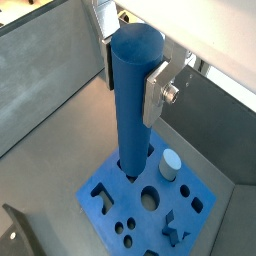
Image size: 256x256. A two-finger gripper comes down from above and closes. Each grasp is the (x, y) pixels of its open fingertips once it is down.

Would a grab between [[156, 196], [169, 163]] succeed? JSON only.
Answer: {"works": false, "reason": "finger_hits_object"}

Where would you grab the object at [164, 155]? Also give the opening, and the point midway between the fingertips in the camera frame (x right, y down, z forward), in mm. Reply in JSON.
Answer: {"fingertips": [[159, 145], [182, 187]], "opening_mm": 89, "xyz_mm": [105, 66, 363]}

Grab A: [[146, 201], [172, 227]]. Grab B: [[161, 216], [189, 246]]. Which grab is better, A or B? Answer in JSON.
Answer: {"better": "B", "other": "finger_hits_object"}

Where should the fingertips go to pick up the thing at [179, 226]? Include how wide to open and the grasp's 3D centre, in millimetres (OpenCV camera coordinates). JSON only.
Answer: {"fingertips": [[153, 229], [197, 228]], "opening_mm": 88, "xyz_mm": [99, 148, 302]}

